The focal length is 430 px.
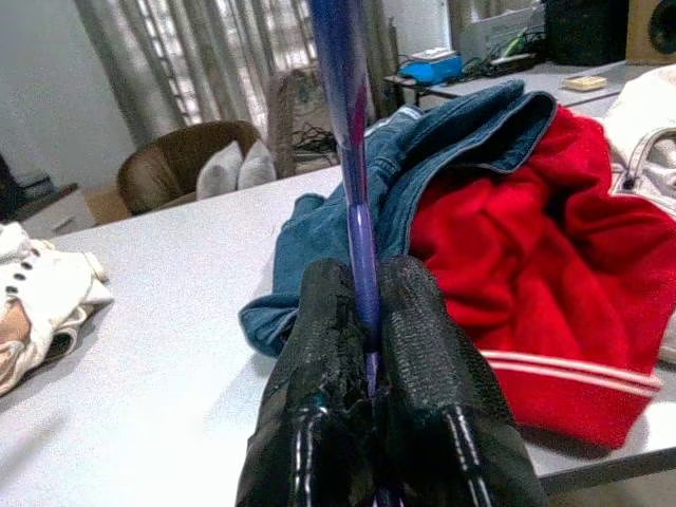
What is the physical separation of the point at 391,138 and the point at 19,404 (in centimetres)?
37.6

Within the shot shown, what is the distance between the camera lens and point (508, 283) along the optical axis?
10.83 inches

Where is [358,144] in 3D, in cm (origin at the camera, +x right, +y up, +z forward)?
(0.4, 2.0, 8.3)

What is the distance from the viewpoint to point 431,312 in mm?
72

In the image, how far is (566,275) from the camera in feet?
0.891

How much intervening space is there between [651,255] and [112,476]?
356 millimetres

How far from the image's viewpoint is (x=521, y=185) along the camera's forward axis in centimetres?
30.6

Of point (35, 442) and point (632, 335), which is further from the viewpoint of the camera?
point (35, 442)

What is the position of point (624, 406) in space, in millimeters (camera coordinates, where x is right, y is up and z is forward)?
(127, -69, 191)

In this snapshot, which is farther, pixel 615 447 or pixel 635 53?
pixel 635 53

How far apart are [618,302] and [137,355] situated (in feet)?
1.236

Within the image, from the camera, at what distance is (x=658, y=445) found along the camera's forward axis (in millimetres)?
203

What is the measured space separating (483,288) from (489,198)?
2.62 inches

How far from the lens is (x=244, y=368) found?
1.097 ft

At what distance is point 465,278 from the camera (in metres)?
0.274

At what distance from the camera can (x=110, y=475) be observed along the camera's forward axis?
0.273m

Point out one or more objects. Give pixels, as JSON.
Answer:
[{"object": "purple hanger", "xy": [349, 157]}]

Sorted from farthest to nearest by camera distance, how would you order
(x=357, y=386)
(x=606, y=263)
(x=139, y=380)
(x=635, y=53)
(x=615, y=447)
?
(x=635, y=53) > (x=139, y=380) > (x=606, y=263) > (x=615, y=447) > (x=357, y=386)
